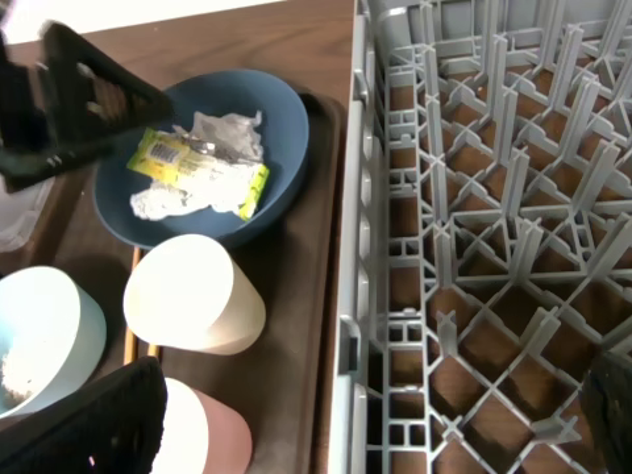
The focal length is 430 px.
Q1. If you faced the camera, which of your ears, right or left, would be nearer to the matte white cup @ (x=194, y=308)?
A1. right

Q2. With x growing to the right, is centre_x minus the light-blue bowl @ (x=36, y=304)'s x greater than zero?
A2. yes

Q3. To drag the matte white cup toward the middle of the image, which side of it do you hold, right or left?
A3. right

